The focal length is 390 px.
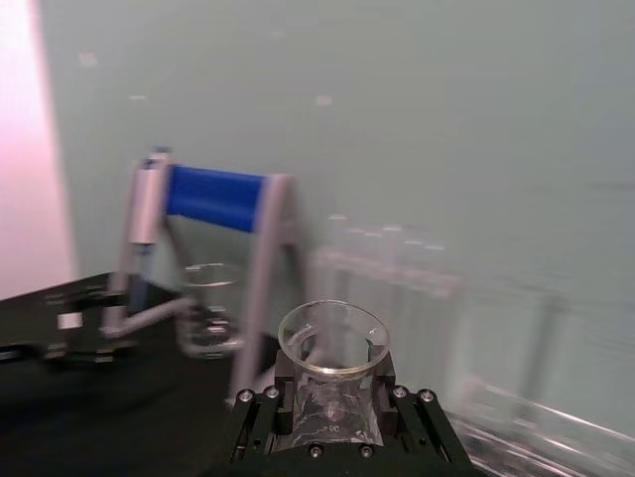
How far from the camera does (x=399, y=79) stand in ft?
1.378

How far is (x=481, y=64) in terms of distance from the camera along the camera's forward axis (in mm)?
369

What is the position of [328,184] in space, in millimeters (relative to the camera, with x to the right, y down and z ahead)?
(18, -70, 504)

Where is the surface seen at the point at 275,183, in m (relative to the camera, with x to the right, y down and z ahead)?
(-0.044, -0.061, 0.433)

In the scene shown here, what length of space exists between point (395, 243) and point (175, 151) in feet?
1.474

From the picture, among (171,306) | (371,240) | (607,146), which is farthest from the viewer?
(171,306)

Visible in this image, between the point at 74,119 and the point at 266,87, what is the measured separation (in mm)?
583

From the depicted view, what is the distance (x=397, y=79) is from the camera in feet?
1.382

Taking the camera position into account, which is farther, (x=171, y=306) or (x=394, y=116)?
(x=171, y=306)

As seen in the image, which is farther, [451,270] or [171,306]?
[171,306]

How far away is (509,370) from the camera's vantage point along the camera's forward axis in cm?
41.3

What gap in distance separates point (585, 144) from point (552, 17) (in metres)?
0.112

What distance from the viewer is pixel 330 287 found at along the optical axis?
468 mm

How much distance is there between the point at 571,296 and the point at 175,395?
0.450m

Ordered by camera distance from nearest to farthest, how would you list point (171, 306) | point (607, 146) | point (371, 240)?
point (607, 146) → point (371, 240) → point (171, 306)

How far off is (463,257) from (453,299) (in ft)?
0.164

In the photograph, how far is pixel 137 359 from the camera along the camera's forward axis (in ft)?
1.788

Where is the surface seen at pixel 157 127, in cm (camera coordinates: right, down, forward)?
(-28.0, -19.7, 69.0)

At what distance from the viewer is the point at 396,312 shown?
472 mm

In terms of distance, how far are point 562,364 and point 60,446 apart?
1.676ft

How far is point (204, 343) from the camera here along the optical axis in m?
0.550

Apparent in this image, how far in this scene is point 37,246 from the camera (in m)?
0.941
